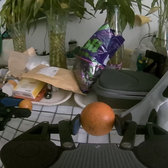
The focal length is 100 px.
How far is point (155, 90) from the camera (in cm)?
17.8
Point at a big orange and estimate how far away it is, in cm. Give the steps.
Position in the image: (97, 118)
Opposite edges: (80, 118), (115, 118)
Size in the image = 115 - 80 = 35 px
True size ~ 4.3 cm
Depth = focal length * true size / size in the image = 100 * 4.3 / 35 = 12.3 cm
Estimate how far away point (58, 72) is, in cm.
29.9
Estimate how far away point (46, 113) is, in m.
0.242
